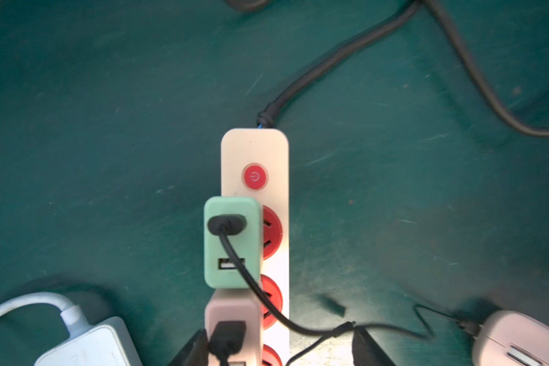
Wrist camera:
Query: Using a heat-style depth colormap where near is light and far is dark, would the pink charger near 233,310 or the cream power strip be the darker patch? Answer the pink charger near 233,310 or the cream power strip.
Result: the cream power strip
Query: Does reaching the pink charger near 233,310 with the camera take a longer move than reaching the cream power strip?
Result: no
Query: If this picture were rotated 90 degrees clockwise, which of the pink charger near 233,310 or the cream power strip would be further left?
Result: the pink charger
